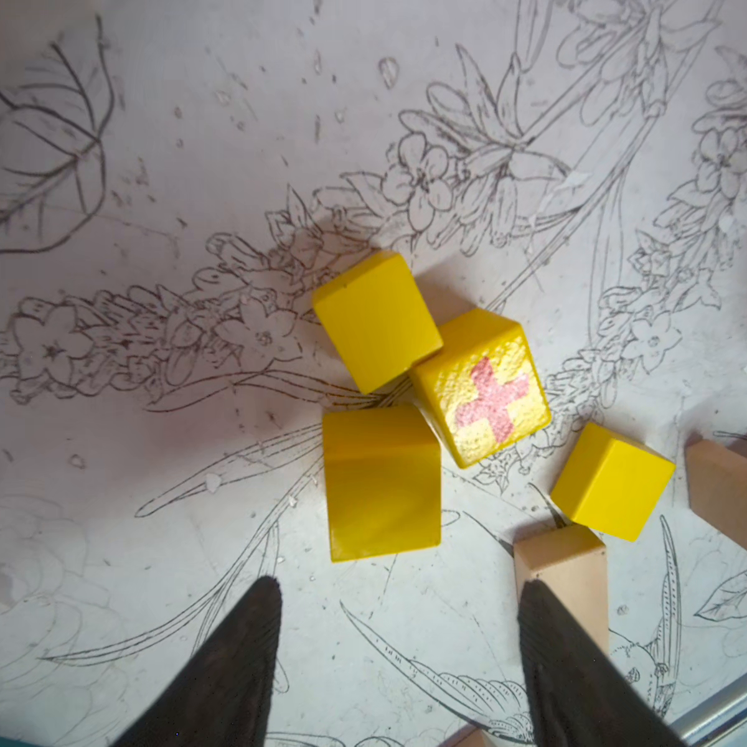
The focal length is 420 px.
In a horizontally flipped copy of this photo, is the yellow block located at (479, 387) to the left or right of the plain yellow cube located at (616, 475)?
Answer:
Right.
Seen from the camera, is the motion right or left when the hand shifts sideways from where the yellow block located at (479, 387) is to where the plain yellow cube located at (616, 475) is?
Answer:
Right.
